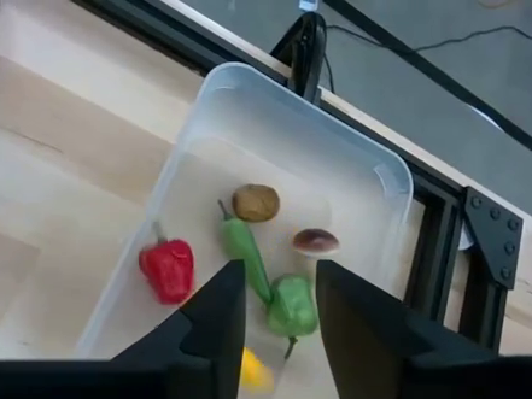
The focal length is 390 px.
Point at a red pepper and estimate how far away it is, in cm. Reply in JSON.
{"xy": [164, 257], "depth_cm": 20.6}
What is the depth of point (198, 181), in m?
0.24
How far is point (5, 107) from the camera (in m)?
0.21
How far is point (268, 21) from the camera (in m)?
1.39
